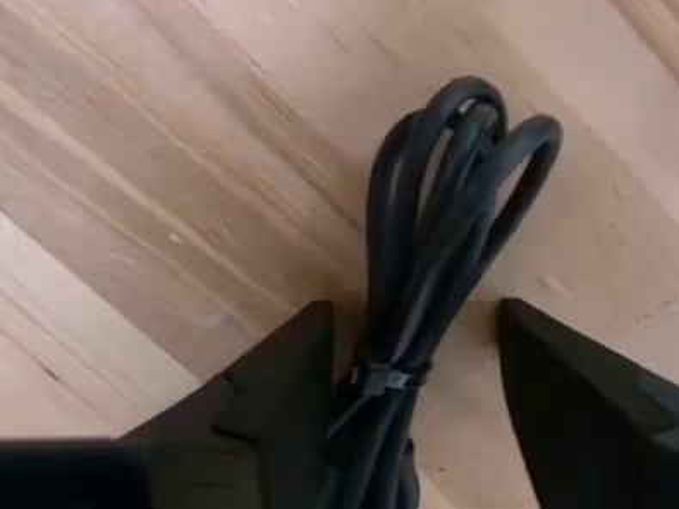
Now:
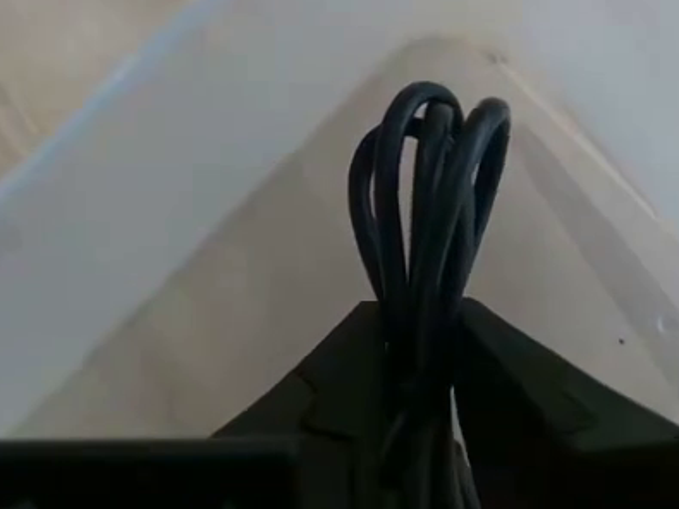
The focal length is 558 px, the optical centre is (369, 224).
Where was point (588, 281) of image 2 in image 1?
out of view
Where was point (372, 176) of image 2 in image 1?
moved
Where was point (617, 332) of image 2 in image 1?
out of view
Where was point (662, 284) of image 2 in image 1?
out of view
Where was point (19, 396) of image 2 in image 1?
out of view
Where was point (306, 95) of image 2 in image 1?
out of view
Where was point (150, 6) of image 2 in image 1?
out of view
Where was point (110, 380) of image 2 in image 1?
out of view
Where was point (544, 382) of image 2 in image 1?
on the gripper
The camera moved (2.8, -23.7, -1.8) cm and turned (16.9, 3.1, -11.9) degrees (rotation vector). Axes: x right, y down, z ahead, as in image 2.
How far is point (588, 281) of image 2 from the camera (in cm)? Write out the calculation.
Same point in image 1: out of view, so can't triangulate
Depth by eye ≈ 12.7 cm
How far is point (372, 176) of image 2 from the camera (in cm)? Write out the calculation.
Same point in image 1: it moved, so can't triangulate
Depth by eye ≈ 11.2 cm
